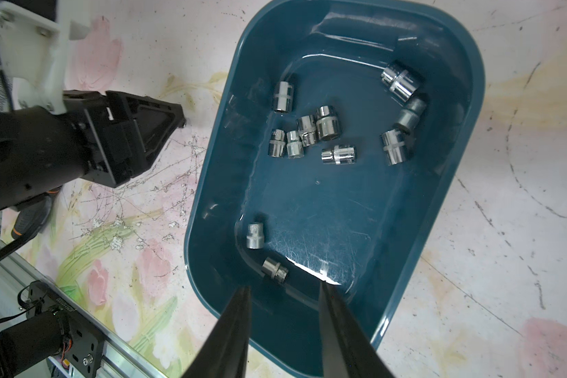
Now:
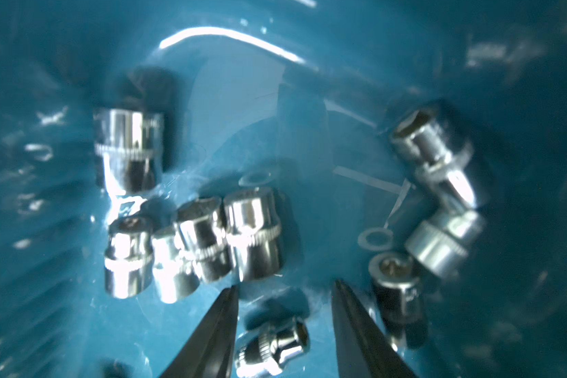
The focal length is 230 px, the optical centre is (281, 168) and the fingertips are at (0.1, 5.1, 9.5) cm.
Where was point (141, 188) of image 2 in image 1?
[287, 111]
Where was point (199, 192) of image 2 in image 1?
[306, 113]
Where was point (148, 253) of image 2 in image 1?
[286, 137]
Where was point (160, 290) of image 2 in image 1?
[291, 150]
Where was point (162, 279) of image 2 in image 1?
[293, 144]
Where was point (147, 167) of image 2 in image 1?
[289, 102]
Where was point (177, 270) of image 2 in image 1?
[299, 140]
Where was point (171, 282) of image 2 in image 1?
[296, 145]
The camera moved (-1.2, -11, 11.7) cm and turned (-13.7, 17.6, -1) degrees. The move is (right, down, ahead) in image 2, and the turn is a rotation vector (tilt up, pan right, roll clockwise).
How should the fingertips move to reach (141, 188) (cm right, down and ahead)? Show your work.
Same point in image 1: (287, 111)
Lens distortion: small, but non-square pixels can throw off triangulation
Depth by eye ≈ 7.7 cm
Right of the camera = (x - centre x) · depth / focal length = (141 - 281) · 7.7 / 230 = -4.7 cm
Down from the camera = (y - centre y) · depth / focal length = (188 - 168) · 7.7 / 230 = 0.7 cm
From the fingertips = (right, down, depth) - fingertips = (-4.7, 0.7, 7.7) - (0.1, 5.1, 9.5) = (-4.8, -4.4, -1.8) cm
Between the fingers? no
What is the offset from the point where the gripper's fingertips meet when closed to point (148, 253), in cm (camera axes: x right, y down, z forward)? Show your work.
Same point in image 1: (286, 137)
Lens distortion: small
With the camera's turn undone = (286, 137) rotated by (13.7, -17.6, 1) degrees = (212, 74)
Disparity in y = 74 - 253 = -179 px
Pixels from centre = 74 - 168 = -94 px
Depth = (focal length · move down - pixels from centre · move ahead) / disparity = (230 · (-11) - (-94) · 11.7) / (-179) = (-2530 - (-1099.8)) / (-179) = -1430.2 / (-179) = 8.0 cm
Right of the camera ≈ -4.7 cm
Down from the camera ≈ 2.7 cm
From the fingertips = (right, down, depth) - fingertips = (-4.7, 2.7, 8.0) - (0.1, 5.1, 9.5) = (-4.8, -2.4, -1.5) cm
Between the fingers? no
